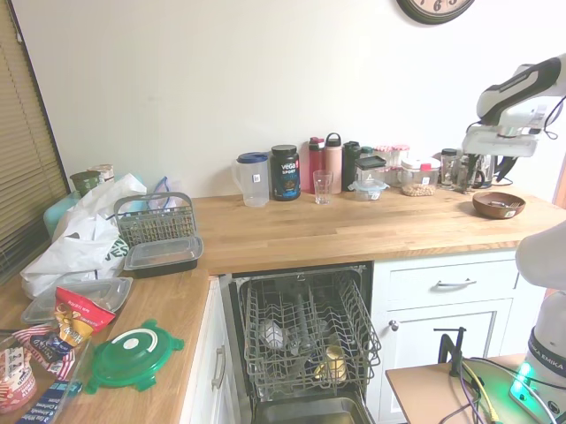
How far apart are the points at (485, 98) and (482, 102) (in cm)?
1.2
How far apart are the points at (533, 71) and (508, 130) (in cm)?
27.4
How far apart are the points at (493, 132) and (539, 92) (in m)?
0.292
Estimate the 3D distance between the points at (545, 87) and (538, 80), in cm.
1.9
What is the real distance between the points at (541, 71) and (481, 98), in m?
0.188
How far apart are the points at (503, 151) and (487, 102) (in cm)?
24.0
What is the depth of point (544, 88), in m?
0.707
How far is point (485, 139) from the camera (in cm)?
102.2
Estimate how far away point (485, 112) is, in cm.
87.3
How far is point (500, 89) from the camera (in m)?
0.824
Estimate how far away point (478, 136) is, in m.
1.017
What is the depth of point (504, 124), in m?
0.887
